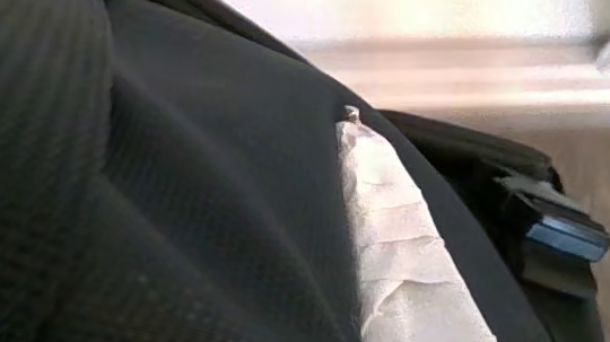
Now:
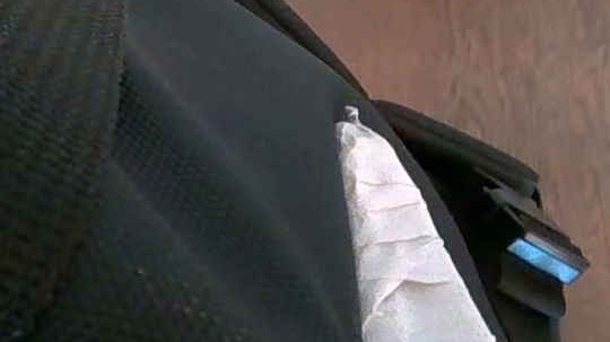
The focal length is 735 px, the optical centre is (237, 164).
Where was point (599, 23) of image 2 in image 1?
[580, 177]
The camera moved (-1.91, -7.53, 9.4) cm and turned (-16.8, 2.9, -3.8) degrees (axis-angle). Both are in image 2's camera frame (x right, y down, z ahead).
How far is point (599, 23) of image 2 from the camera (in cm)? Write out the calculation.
In image 1: (580, 177)
Lens distortion: small
Without the rotation = (580, 177) rotated by (16.8, -2.9, 3.8) degrees = (552, -19)
Parallax in x = 552 - 599 = -47 px
Pixels from centre = 552 - 237 = 315 px
Depth = (focal length · move right - pixels from centre · move ahead) / parallax = (735 · (-1.91) - 315 · 9.4) / (-47) = (-1403.85 - 2961) / (-47) = -4364.85 / (-47) = 92.9 cm
